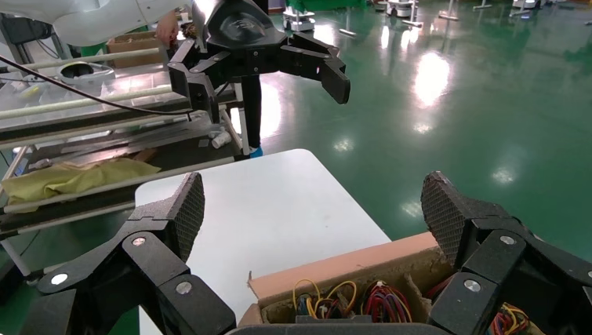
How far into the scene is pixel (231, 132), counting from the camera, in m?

The camera is 1.889 m from pixel (231, 132).

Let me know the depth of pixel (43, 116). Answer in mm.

About 1311 mm.

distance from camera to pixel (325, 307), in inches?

Depth: 15.1 in.

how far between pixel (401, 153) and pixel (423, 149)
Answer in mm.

Looks like 172 mm.

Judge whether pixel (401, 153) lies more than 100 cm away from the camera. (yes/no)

yes

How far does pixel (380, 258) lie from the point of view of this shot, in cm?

The camera is 43.4 cm from pixel (380, 258).

